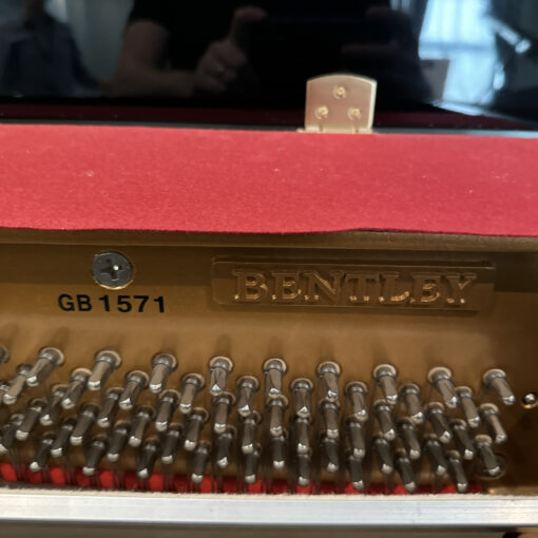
the serial number gb1571 at pixel (111, 303) actual length	5.2 centimetres
estimated depth of the serial number gb1571 at pixel (111, 303)	41.0 centimetres
the metal screw at pixel (112, 270) depth value	39.7 centimetres
the metal screw at pixel (112, 270) aperture needed	2.0 centimetres
